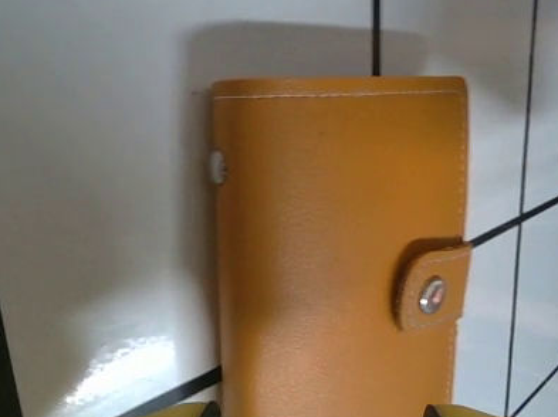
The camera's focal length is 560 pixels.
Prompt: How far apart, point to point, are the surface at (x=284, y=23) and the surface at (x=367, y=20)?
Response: 0.029m

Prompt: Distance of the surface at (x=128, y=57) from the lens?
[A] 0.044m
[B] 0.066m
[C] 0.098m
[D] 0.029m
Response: [C] 0.098m

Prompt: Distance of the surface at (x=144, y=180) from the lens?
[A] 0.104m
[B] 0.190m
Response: [A] 0.104m

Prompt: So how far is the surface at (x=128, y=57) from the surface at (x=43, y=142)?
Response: 0.021m

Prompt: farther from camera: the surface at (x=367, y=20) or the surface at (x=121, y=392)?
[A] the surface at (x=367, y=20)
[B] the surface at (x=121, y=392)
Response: [A] the surface at (x=367, y=20)

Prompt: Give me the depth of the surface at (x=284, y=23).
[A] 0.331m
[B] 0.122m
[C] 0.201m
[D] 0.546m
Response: [B] 0.122m

